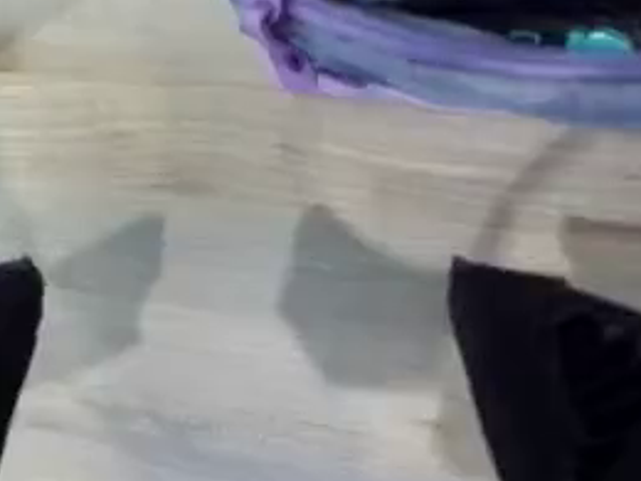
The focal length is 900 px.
Q: Depth estimate for the table at x=178, y=228, please. (in meters)
A: 0.36 m.
Q: Depth estimate for the spot at x=267, y=270, please. (in meters)
A: 0.35 m.
Q: Depth estimate for the spot at x=92, y=376, please. (in meters)
A: 0.38 m.
Q: Depth estimate for the spot at x=67, y=346, please. (in meters)
A: 0.39 m.
Q: Depth estimate for the spot at x=479, y=156, please. (in meters)
A: 0.32 m.
Q: Depth estimate for the spot at x=543, y=134, please. (in meters)
A: 0.32 m.
Q: Is the spot at x=518, y=208 nearer the camera than the spot at x=62, y=393, or is it the reverse?
A: The spot at x=518, y=208.
